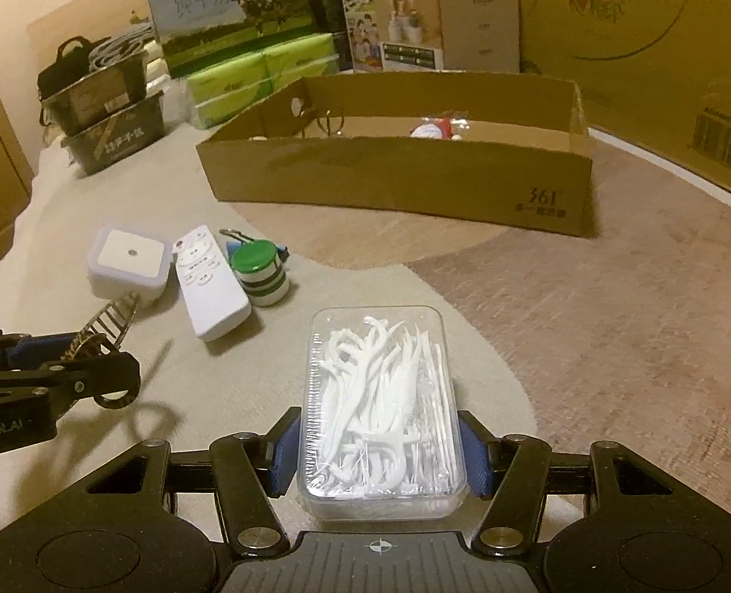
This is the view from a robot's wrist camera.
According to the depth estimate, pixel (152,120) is 61.7cm from the camera.
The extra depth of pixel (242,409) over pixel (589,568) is 17.0cm.
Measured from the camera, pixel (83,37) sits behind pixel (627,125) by 72.7cm.
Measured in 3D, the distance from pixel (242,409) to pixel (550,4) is 52.9cm.
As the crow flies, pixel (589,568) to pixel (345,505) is 7.9cm.
